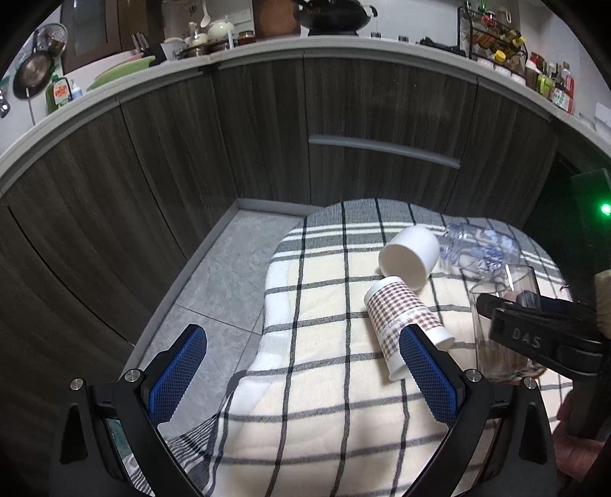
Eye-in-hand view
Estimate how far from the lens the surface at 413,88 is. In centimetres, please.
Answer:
54.7 cm
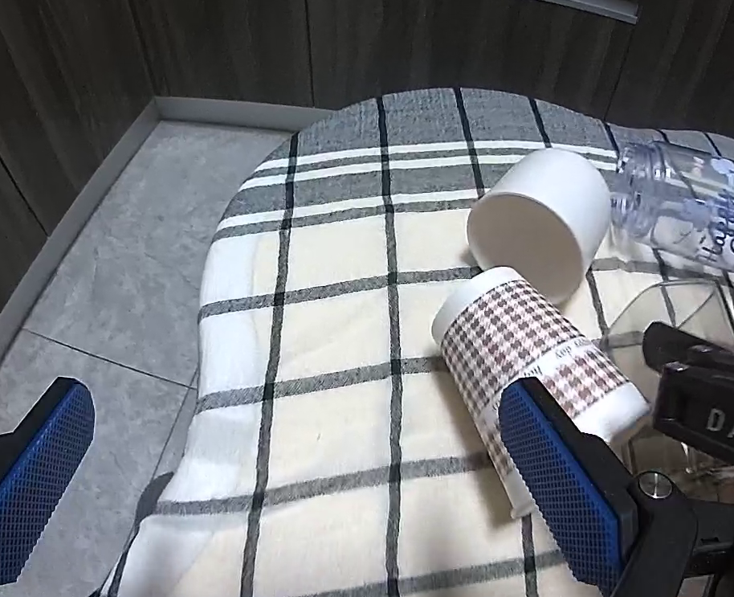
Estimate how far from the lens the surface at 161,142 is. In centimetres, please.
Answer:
104.0 cm
